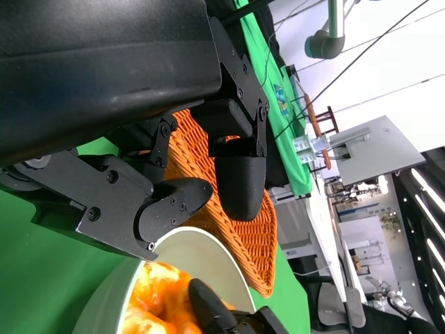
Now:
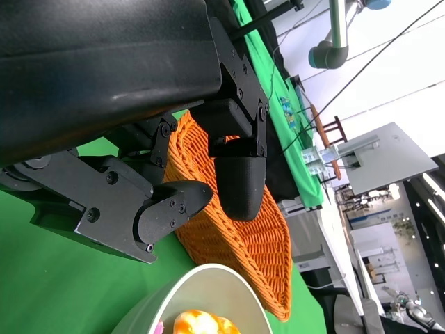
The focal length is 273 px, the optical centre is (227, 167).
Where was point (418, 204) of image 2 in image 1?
[405, 199]
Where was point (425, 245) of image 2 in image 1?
[410, 239]
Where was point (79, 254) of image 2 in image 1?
hidden
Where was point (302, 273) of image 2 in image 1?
[288, 260]
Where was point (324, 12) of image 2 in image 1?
[322, 2]
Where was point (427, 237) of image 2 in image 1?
[412, 231]
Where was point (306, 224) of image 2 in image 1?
[295, 212]
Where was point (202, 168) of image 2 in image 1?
[191, 146]
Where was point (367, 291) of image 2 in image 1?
[352, 282]
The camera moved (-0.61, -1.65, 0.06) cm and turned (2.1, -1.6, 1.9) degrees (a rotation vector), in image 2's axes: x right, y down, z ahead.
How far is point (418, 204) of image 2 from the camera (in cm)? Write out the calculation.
Match in image 1: (405, 199)
Lens distortion: small
Without the rotation = (405, 199) rotated by (-2.1, 1.6, -1.9) degrees = (418, 204)
Disparity in x = 418 - 418 = 0 px, too small to triangulate
Depth by eye ~ 499.8 cm
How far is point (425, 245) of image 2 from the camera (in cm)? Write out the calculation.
Match in image 1: (410, 239)
Lens distortion: small
Without the rotation = (410, 239) rotated by (-2.1, 1.6, -1.9) degrees = (426, 245)
Disparity in x = 426 - 425 = 1 px, too small to triangulate
Depth by eye ~ 499.3 cm
